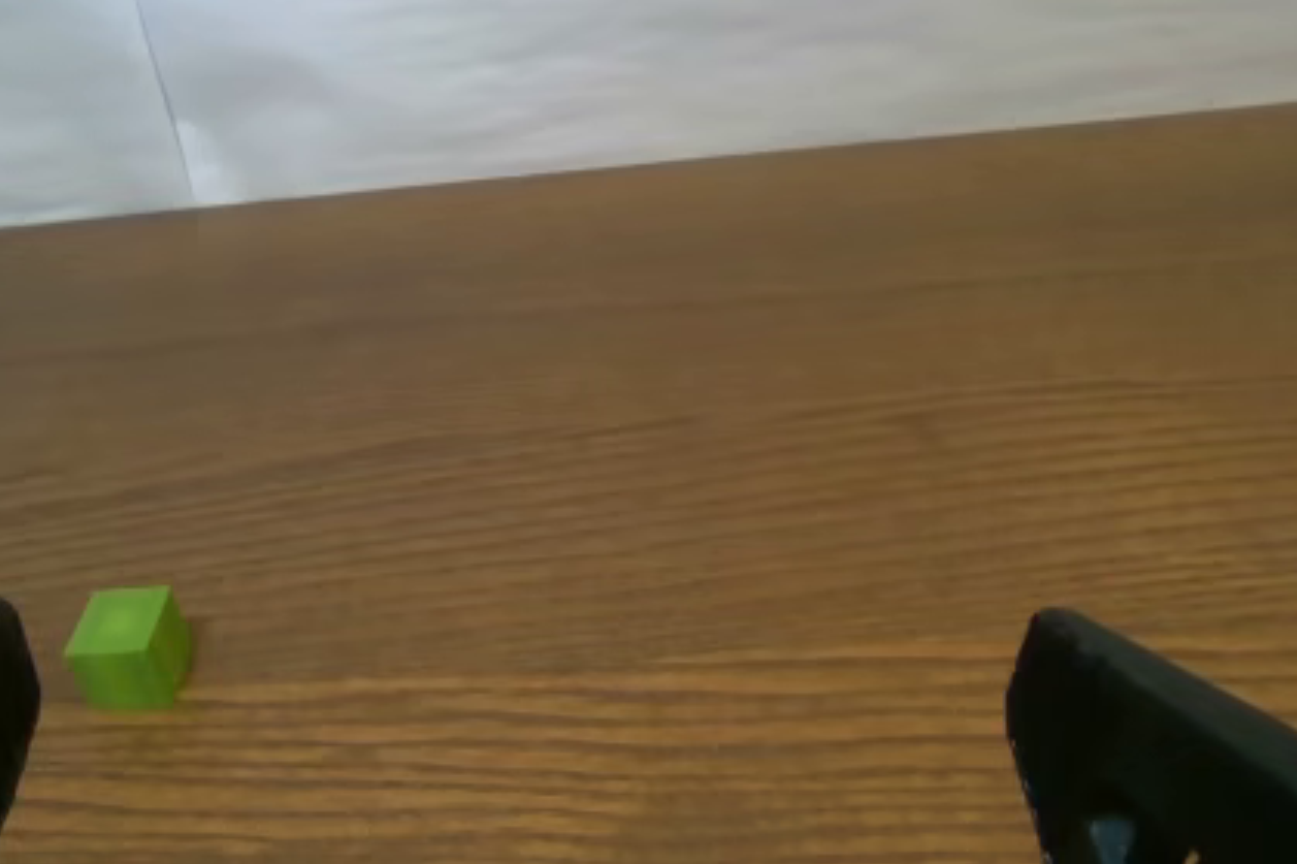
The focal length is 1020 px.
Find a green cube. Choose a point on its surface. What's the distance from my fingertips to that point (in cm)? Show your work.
Where the fingertips would meet: pixel (518, 659), depth ~ 9.9 cm
Green cube: pixel (128, 642), depth ~ 31.5 cm
Ahead = object depth - fingertip depth = 31.5 - 9.9 = 21.6 cm
Right of the fingertips ~ -12.1 cm
Down from the fingertips ~ 6.1 cm
Straight-line distance = sqrt(ahead**2 + right**2 + down**2) = sqrt(21.6**2 + (-12.1)**2 + 6.1**2) = 25.5 cm
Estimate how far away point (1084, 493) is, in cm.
35.2
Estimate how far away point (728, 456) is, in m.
0.392
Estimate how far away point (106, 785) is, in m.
0.298
